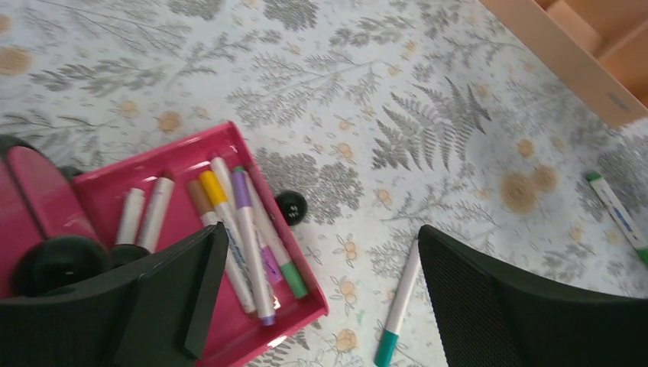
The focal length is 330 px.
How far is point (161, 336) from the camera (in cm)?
8.9
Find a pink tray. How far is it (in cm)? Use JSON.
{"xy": [239, 339], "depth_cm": 25.8}
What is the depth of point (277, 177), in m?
0.307
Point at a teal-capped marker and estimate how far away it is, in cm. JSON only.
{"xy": [387, 343], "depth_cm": 28.3}
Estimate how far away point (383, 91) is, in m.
0.350
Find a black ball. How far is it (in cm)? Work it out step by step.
Position in the image: (291, 202)
Opposite edges: (286, 191), (301, 221)
Size in the image = √((301 − 286)² + (221 − 191)²) = 34 px
Physical size ≈ 2.8 cm
Depth = focal length × physical size / size in the image = 330 × 2.8 / 34 = 27.2 cm
